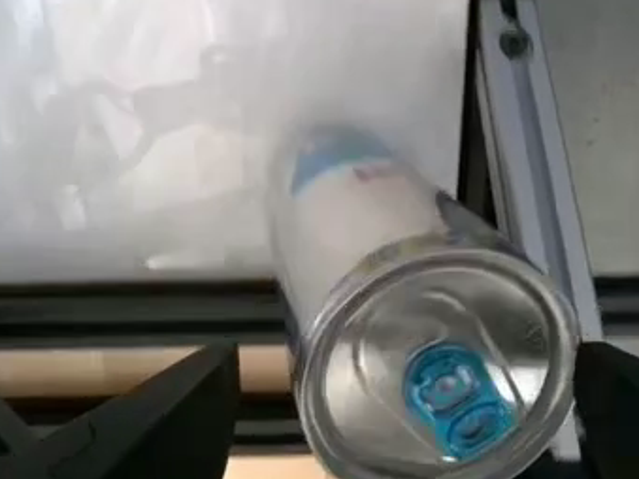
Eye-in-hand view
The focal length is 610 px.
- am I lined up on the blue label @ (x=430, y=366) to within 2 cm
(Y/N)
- Y
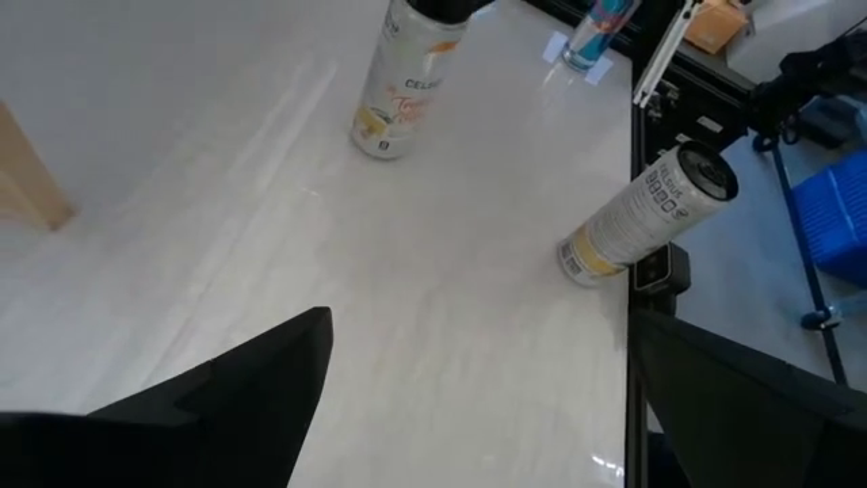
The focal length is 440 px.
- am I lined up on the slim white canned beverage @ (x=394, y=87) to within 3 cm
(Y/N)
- N
